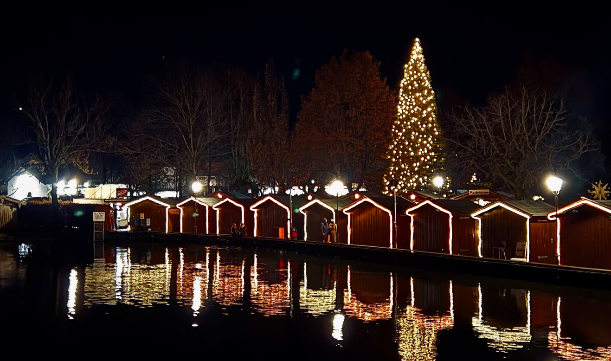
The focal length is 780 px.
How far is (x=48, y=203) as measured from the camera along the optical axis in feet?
201

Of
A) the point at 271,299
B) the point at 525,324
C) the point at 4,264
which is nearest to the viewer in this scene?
the point at 525,324

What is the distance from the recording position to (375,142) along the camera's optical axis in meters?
52.8

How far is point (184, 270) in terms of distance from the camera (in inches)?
1251

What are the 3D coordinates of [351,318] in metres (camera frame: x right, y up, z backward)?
(1.16, -3.50, -19.82)

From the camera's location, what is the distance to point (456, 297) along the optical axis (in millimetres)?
23856

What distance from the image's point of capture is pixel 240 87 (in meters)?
67.6

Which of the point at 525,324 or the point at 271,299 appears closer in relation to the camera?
the point at 525,324

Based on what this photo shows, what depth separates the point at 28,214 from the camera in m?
58.2

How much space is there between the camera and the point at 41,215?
57.9 m

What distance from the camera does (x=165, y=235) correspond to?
50.6 metres

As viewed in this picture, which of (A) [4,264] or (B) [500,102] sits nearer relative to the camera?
(A) [4,264]

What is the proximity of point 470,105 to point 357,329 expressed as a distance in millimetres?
61944

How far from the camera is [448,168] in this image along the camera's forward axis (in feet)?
233

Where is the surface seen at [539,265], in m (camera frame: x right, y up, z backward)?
(8.25, -2.99, -27.86)

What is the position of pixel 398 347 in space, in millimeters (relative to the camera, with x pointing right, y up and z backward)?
(1925, -3461, -16231)

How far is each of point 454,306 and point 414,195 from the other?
25398mm

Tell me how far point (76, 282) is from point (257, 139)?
34288mm

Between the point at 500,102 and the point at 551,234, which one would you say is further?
the point at 500,102

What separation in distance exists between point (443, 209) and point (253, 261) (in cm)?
904

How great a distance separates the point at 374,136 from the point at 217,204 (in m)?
11.4

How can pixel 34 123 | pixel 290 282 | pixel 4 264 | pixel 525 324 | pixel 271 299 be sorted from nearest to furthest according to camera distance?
pixel 525 324
pixel 271 299
pixel 290 282
pixel 4 264
pixel 34 123

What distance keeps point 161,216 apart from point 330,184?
12.7 m
